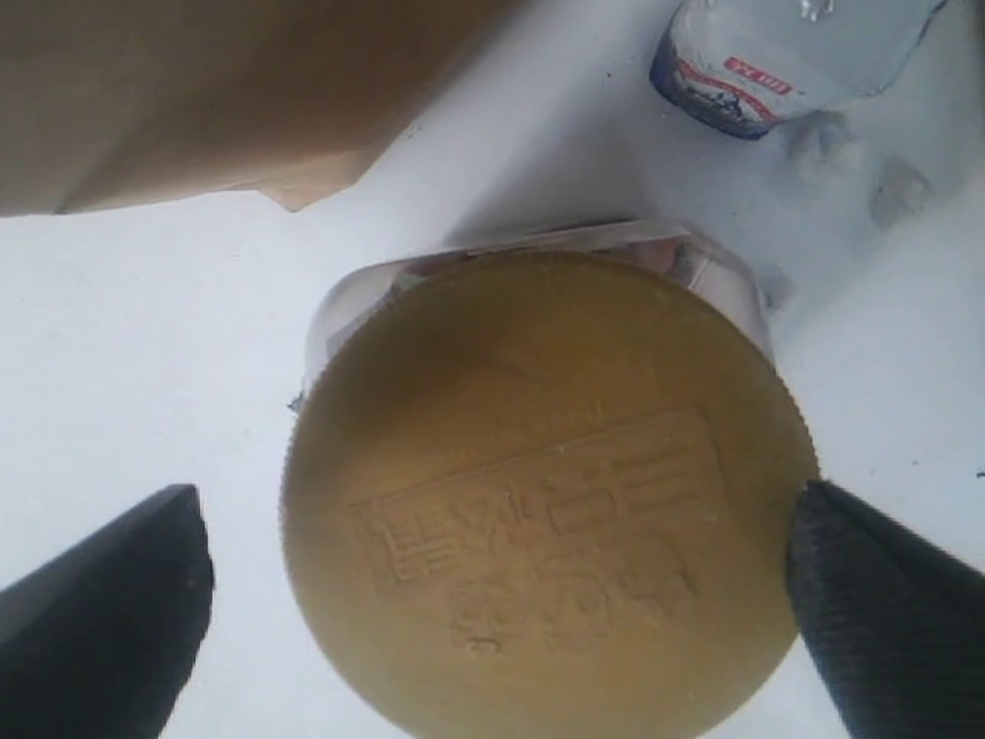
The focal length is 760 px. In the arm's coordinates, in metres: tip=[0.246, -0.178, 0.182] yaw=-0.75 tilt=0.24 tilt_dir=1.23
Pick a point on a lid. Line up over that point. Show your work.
Lid: at (539, 493)
Going straight down, the gripper lands at: (500, 537)
Offset right in the image ~ 0.007 m
Offset up in the image ~ 0.008 m
Image right, in the arm's axes = (cos(yaw), sin(yaw)) = (cos(-0.75), sin(-0.75)) = (0.732, -0.682)
Image up, in the arm's axes = (-sin(yaw), cos(yaw)) = (0.682, 0.732)
Move = offset right * image right + offset up * image up = 0.007 * (0.732, -0.682) + 0.008 * (0.682, 0.732) = (0.011, 0.001) m
New position = tip + move = (0.246, -0.178) + (0.011, 0.001) = (0.257, -0.177) m
Length of the move = sqrt(0.011**2 + 0.001**2) = 0.011 m
Already lined up (within 0.02 m)? 0.011 < 0.02, so yes
